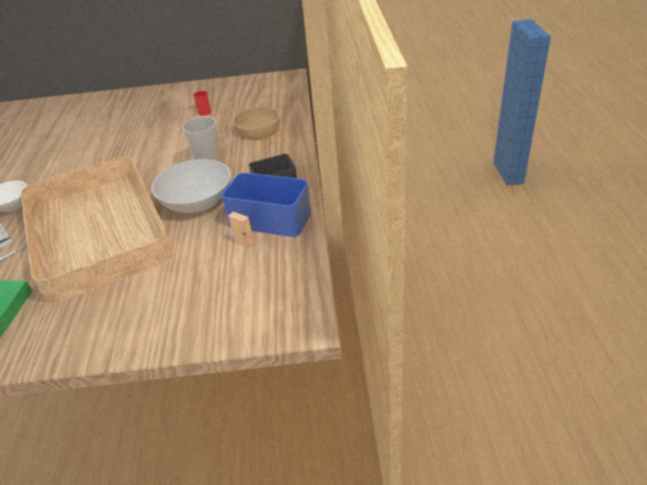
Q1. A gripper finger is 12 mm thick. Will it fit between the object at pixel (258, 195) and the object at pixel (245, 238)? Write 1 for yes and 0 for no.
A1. 1

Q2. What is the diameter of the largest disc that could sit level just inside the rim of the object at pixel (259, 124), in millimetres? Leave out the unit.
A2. 105

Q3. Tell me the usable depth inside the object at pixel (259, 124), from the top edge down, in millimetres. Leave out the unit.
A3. 25

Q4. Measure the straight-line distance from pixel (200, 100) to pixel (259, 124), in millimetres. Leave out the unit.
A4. 176

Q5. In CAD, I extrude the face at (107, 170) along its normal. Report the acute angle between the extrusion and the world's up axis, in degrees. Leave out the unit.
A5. 90

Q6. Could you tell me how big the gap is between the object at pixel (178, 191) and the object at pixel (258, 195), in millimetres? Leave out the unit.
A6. 21

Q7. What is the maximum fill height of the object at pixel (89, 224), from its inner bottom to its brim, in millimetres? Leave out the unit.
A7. 51

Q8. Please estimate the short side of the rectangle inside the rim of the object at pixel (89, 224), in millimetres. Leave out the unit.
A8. 221

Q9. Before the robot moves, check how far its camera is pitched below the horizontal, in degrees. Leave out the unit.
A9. 40

